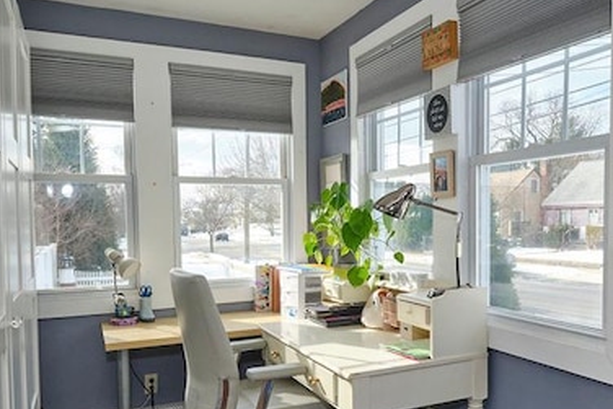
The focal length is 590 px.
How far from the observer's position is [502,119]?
2298mm

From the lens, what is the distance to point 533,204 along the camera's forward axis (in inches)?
83.2

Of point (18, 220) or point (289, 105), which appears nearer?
point (18, 220)

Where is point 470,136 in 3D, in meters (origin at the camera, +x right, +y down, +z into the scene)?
(0.68, -0.28, 2.41)

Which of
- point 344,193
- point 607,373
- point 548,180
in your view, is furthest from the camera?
point 344,193

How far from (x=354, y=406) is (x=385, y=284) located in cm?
94

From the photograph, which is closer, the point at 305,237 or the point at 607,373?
the point at 607,373

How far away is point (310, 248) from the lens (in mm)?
3249

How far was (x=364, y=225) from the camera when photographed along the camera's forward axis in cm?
272

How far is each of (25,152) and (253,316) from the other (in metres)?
1.44

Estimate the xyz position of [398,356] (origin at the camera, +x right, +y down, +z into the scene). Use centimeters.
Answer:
(34, 56, 214)

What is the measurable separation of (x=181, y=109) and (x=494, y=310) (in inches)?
83.4

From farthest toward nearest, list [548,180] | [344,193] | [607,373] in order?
[344,193] > [548,180] > [607,373]

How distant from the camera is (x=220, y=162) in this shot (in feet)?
11.8

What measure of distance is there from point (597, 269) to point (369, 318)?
1126 millimetres

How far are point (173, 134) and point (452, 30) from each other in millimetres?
1750

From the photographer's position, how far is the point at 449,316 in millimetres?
2088

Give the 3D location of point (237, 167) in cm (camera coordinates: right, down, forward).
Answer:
(-41, -22, 364)

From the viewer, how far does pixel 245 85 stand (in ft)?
11.8

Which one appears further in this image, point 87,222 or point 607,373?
point 87,222

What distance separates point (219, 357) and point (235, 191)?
1.50 m

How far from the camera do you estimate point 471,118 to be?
7.93 feet

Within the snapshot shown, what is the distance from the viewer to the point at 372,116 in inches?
126
